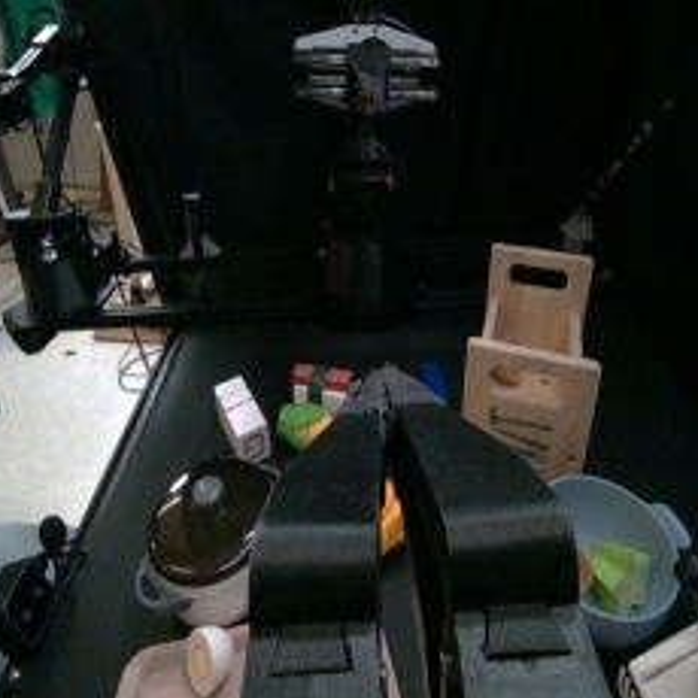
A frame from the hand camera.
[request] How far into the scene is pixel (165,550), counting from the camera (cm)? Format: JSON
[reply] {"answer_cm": 39.3}
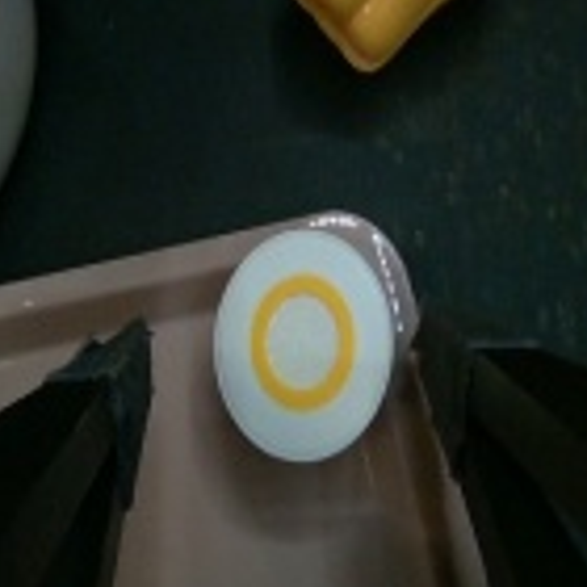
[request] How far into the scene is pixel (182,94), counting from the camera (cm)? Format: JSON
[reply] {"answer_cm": 18.0}
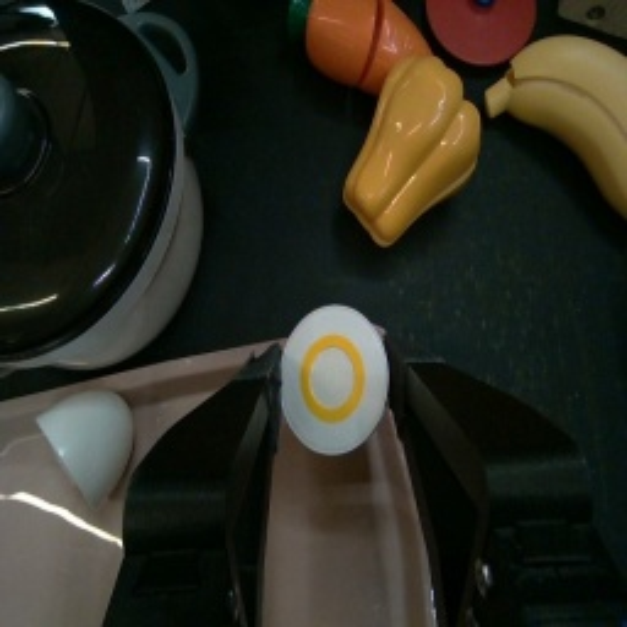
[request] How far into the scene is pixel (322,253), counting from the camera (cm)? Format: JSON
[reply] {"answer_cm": 19.4}
